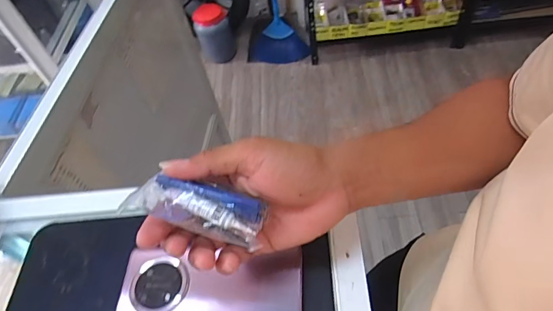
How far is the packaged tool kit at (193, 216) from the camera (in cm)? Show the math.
Opposite edges: (135, 190), (261, 228)
Real size ≈ 9.5 cm
Apparent size = √((261 − 135)² + (228 − 190)²) = 132 px
Focal length ≈ 400 px
Distance = focal length × real size ÷ apparent size = 400 × 9.5 ÷ 132 = 28.8 cm
